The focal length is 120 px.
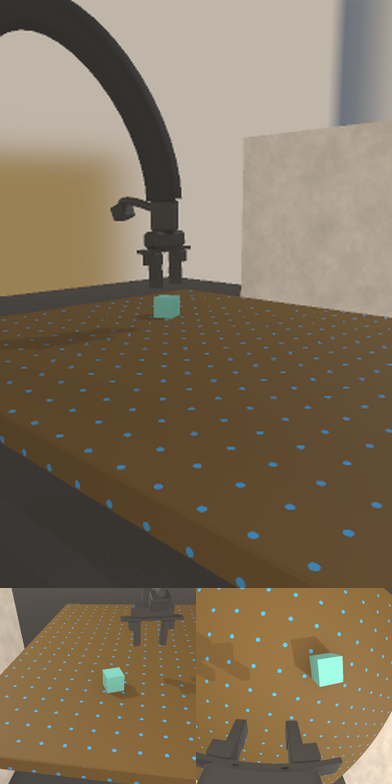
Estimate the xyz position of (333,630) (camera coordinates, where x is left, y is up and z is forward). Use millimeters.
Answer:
(-63, 84, 164)

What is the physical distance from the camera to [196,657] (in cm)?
14.3

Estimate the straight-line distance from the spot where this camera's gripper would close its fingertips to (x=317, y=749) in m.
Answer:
0.064

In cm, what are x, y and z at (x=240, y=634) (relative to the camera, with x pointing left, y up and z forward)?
(7.4, 7.4, 14.6)

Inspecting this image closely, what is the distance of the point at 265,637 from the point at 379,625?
0.215 meters

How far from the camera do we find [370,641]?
0.589ft

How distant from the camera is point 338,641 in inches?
6.75

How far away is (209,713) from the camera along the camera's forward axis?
182mm

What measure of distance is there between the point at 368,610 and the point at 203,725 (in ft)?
1.309

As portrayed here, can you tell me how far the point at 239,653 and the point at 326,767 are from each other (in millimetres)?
172

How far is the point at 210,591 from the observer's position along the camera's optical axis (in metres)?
0.108

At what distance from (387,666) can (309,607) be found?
202mm

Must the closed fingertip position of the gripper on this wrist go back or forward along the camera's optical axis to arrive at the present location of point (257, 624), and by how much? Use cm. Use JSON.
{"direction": "forward", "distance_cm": 2.1}

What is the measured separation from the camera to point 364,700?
0.224 metres

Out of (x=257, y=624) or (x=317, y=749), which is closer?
(x=317, y=749)

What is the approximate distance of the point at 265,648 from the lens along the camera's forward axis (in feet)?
0.523

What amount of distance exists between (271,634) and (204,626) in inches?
4.25

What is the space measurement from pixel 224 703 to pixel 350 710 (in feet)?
0.793

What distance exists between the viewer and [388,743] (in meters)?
0.404

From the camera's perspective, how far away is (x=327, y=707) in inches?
8.36

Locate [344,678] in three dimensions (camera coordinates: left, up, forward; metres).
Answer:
(-0.089, 0.012, 0.197)
